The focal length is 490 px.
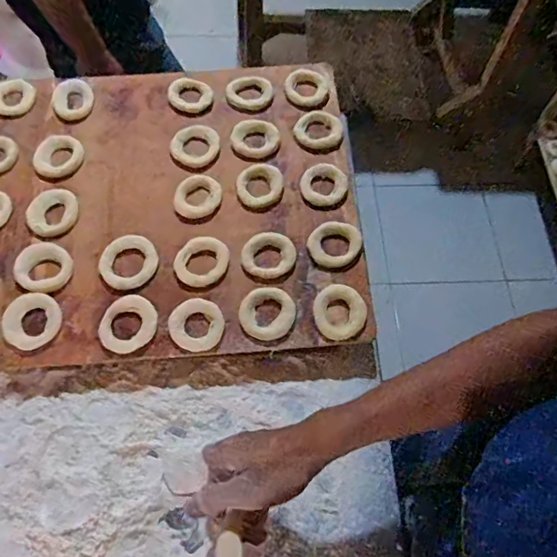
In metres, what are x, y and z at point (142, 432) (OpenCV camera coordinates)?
(-0.148, 0.169, 0.534)

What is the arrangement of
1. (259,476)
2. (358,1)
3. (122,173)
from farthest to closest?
(358,1)
(122,173)
(259,476)

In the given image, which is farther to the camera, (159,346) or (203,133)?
(203,133)

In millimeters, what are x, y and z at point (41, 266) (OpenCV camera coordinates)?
(-280, -14, 579)

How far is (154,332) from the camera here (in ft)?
1.811

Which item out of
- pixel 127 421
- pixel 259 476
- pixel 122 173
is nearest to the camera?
pixel 259 476

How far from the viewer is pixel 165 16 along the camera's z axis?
2576 mm

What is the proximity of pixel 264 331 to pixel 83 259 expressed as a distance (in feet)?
0.778

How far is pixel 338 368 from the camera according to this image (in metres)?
0.577

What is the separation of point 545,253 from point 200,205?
1501mm

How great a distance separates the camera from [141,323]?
1.816 ft

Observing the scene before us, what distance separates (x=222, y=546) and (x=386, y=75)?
1.927 m

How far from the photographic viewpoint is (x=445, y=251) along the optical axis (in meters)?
1.845

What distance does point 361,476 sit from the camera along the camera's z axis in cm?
53.2

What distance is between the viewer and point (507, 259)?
1765 millimetres

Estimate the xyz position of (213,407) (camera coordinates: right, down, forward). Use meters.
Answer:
(-0.073, 0.146, 0.551)

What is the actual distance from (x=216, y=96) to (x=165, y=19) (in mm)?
2249

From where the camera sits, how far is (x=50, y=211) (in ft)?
2.004

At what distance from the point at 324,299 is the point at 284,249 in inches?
3.04

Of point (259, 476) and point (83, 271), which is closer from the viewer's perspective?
point (259, 476)

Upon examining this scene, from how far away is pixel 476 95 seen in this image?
1.734m

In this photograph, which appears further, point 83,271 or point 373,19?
point 373,19

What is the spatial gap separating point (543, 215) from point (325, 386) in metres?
1.510
